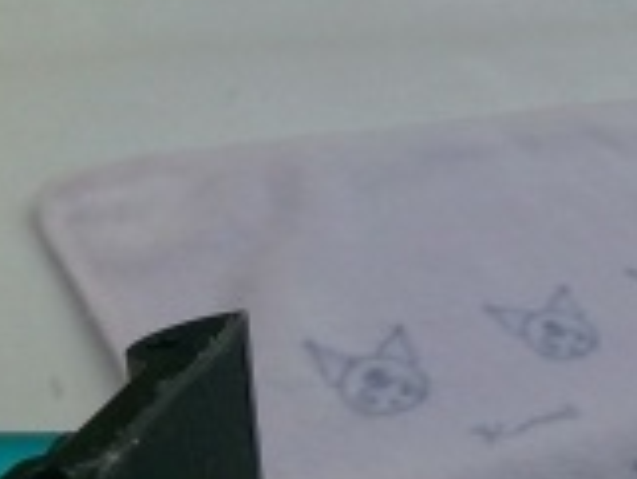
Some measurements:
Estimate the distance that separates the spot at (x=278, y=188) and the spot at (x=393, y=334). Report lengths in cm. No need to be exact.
Estimated: 6 centimetres.
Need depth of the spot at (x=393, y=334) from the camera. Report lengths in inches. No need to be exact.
Roughly 8 inches.
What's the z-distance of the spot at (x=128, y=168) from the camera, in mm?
The camera is 251 millimetres from the spot at (x=128, y=168).
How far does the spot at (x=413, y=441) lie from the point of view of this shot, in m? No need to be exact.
I'd estimate 0.19 metres.
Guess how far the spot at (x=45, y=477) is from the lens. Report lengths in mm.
67 millimetres.
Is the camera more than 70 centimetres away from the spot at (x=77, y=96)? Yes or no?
No.
